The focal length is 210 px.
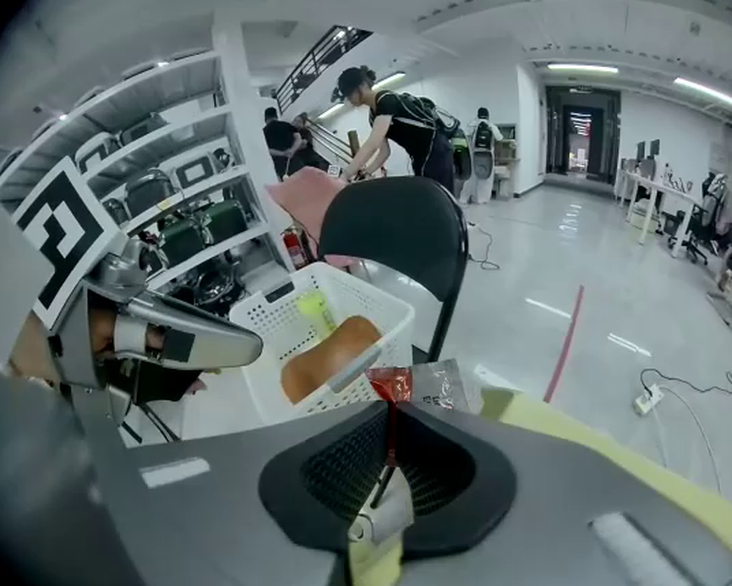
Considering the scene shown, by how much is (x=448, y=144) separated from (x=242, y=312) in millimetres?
1456

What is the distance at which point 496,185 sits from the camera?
2.807m

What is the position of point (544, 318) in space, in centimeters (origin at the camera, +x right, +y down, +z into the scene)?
(97.4, 14.0, 88.5)

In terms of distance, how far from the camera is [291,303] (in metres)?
0.526

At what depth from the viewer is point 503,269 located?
4.380 feet

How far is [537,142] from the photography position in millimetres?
2769

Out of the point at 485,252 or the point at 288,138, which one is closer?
the point at 485,252

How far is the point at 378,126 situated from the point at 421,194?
1022mm

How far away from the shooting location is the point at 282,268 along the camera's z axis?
1790 mm

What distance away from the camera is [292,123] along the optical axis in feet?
7.681

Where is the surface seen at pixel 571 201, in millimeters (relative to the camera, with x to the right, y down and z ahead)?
(3542, -1679, 2420)

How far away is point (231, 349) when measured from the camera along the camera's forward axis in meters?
0.136

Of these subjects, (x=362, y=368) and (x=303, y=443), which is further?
(x=362, y=368)

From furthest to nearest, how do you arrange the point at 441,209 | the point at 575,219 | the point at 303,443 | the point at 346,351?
1. the point at 575,219
2. the point at 346,351
3. the point at 441,209
4. the point at 303,443

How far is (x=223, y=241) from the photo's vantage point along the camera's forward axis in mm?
1297

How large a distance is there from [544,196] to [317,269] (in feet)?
14.630

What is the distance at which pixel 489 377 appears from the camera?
0.747m

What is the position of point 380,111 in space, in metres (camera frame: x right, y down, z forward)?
(0.050, -1.033, 0.960)

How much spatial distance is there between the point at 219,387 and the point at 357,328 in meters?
1.138

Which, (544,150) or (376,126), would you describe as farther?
(544,150)

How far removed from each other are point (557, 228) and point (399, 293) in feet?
6.712

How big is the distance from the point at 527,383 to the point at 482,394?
1.525ft

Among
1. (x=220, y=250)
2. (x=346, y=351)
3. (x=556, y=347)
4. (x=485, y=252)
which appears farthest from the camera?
(x=485, y=252)
